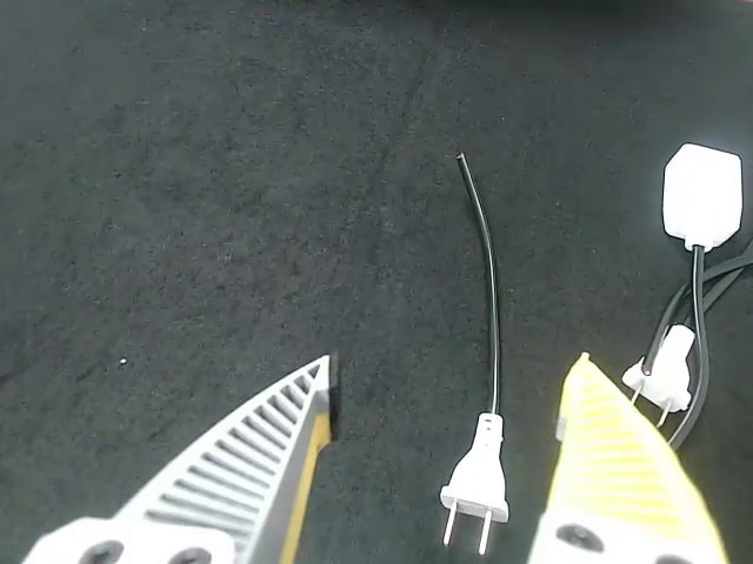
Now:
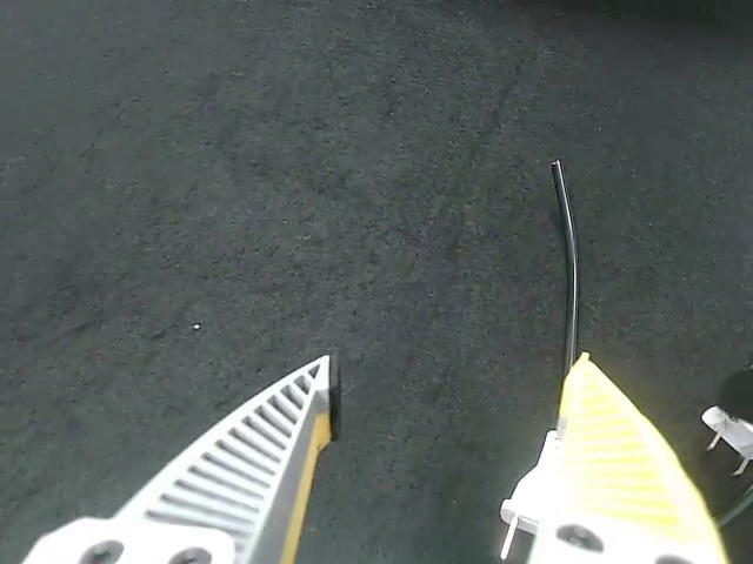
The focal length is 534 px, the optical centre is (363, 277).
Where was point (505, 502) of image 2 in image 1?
[443, 488]
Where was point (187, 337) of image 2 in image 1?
[114, 373]
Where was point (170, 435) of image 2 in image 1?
[105, 473]
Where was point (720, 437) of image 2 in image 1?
[639, 394]
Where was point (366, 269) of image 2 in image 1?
[290, 281]
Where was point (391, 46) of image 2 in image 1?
[294, 60]
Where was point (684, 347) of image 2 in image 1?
[599, 317]
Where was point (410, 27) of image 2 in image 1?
[311, 40]
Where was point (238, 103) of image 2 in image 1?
[146, 132]
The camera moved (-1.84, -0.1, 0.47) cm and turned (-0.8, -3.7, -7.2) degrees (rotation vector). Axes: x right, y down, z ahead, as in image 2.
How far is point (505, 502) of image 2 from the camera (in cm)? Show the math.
Same point in image 1: (443, 488)
Lens distortion: small
Corrected for the turn = (443, 488) rotated by (0.8, 3.7, 7.2) degrees = (451, 492)
Shift in x = 451 - 505 = -54 px
Pixels from centre = 451 - 363 = 88 px
Depth = (focal length × move right - pixels from centre × move ahead) / shift = (534 × (-1.84) - 88 × 0.47) / (-54) = (-982.56 - 41.36) / (-54) = -1023.92 / (-54) = 19.0 cm
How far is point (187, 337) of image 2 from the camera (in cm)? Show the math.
Same point in image 1: (114, 373)
Lens distortion: small
Corrected for the turn = (114, 373) rotated by (0.8, 3.7, 7.2) degrees = (146, 334)
Shift in x = 146 - 187 = -41 px
Pixels from centre = 146 - 363 = -217 px
Depth = (focal length × move right - pixels from centre × move ahead) / shift = (534 × (-1.84) - (-217) × 0.47) / (-41) = (-982.56 - (-101.99)) / (-41) = -880.57 / (-41) = 21.5 cm
